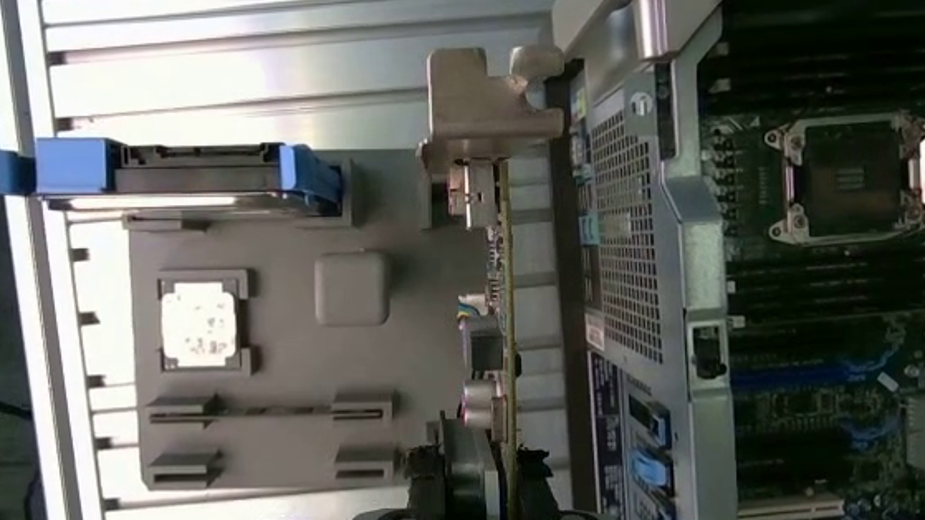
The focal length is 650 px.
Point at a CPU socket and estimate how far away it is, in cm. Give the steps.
Position in the image: (851, 168)
Edges: (784, 182), (919, 175)
Span in pixels = √((919 − 784)² + (182 − 175)²) = 135 px
True span ≈ 8.1 cm
Depth = focal length × true span ÷ span in pixels = 650 × 8.1 ÷ 135 = 39.0 cm
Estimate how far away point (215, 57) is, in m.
0.397
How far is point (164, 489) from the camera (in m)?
0.383
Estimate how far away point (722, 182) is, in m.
0.385
